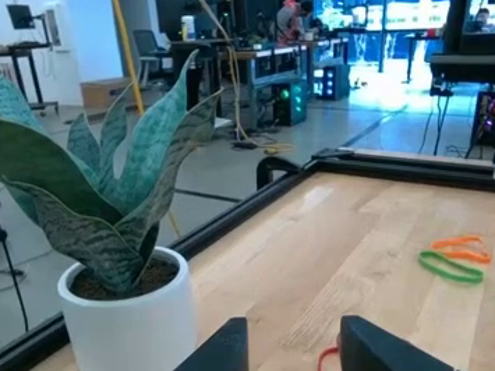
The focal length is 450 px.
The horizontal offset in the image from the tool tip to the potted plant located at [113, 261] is 10.1 cm to the left.
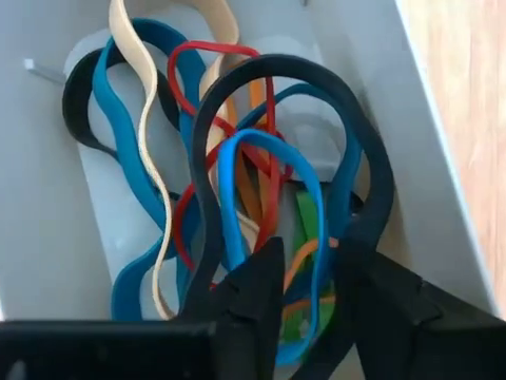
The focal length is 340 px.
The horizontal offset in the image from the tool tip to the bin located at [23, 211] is 10.4 cm to the left.
